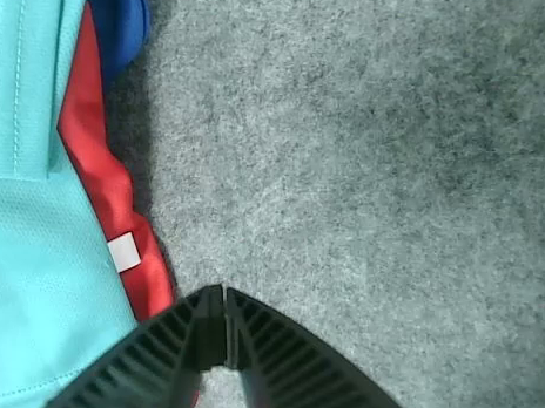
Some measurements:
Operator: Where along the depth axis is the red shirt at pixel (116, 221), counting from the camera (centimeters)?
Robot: 20.2
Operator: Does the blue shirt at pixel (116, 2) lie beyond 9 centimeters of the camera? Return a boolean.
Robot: true
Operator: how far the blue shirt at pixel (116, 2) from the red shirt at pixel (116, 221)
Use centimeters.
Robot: 7.9
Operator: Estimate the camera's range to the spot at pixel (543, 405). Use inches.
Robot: 7.6
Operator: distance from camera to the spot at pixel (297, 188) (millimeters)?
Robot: 207
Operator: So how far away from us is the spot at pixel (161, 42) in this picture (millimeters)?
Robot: 215
